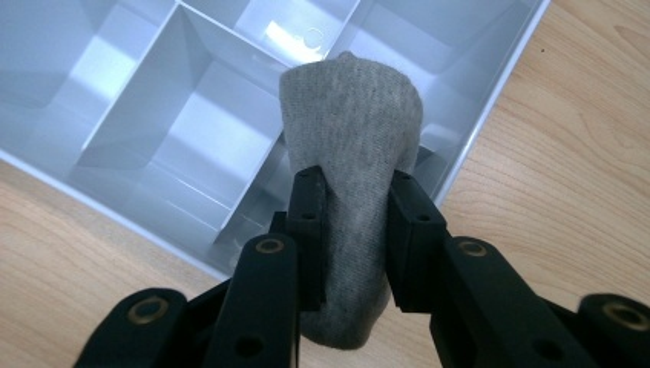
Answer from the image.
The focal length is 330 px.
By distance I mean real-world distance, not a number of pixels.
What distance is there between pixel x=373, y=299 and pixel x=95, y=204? Approximately 9.0 centimeters
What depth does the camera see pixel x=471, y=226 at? Approximately 19.6 centimeters
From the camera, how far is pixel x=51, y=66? Approximately 16.7 centimeters
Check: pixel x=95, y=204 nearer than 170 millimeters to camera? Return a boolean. True
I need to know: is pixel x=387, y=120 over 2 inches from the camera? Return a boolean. True
